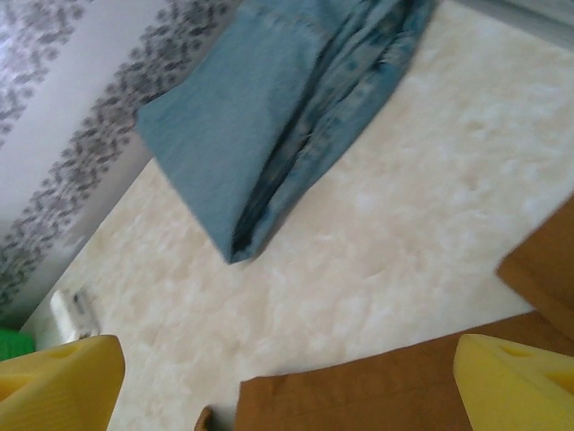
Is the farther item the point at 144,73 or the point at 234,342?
the point at 144,73

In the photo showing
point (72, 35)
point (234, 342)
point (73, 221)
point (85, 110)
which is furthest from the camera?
point (73, 221)

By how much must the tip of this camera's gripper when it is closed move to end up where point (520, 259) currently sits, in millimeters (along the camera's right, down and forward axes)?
(152, -9, 134)

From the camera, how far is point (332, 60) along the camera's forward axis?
12.79 inches

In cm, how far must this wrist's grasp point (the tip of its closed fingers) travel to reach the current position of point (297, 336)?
24.4

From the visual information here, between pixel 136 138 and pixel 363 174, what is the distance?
379mm

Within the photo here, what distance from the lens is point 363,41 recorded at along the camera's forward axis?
319mm

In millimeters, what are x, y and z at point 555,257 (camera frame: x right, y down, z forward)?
(167, 24, 217)

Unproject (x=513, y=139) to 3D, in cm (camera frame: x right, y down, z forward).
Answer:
(17.2, -6.0, 26.5)

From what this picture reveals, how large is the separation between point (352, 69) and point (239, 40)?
0.597 feet

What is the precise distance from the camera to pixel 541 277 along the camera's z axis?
0.717ft

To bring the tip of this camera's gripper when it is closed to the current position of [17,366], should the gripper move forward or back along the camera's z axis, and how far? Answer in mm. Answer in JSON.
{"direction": "back", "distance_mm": 21}

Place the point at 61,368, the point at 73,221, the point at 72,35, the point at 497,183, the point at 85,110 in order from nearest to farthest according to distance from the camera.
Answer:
the point at 61,368 → the point at 497,183 → the point at 72,35 → the point at 85,110 → the point at 73,221

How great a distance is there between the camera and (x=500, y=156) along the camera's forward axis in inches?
10.51

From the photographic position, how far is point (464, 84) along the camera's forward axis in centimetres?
29.9

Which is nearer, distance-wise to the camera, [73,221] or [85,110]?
[85,110]

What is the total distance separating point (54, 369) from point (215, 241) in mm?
294

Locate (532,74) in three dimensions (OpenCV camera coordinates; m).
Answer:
(0.189, -0.112, 0.270)

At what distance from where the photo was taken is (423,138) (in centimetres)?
30.7

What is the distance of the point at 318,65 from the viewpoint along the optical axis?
32.4cm

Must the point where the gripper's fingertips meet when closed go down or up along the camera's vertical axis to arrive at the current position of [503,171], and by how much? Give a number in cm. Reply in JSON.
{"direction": "up", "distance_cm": 7.2}

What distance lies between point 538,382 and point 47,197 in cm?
63.5

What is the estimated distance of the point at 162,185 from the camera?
0.521m

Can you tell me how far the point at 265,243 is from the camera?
1.238 feet

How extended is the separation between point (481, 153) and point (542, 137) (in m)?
0.040

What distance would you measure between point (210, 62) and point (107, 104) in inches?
6.29

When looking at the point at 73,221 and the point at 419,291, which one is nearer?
the point at 419,291
